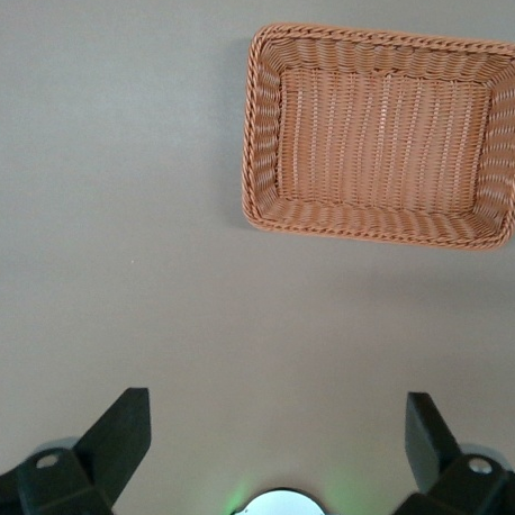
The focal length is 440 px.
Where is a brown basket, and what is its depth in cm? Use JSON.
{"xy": [386, 136], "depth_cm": 58.2}
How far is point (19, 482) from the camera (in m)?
0.097
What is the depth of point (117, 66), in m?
0.576
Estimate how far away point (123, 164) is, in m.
0.605
